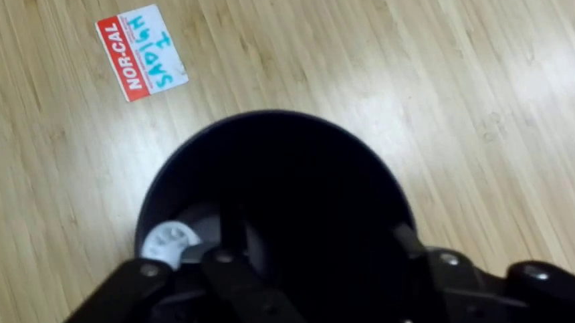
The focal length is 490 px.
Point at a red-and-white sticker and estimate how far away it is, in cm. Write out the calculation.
Position in the image: (147, 63)
Endpoints: (125, 12), (158, 91)
Size in the image = sqrt((158 - 125)^2 + (91 - 12)^2) = 86 px
True size ≈ 5.0 cm
Distance = focal length * true size / size in the image = 490 * 5.0 / 86 = 28.5 cm
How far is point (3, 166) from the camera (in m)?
0.25
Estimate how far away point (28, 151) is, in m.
0.26
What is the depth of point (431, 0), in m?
0.32
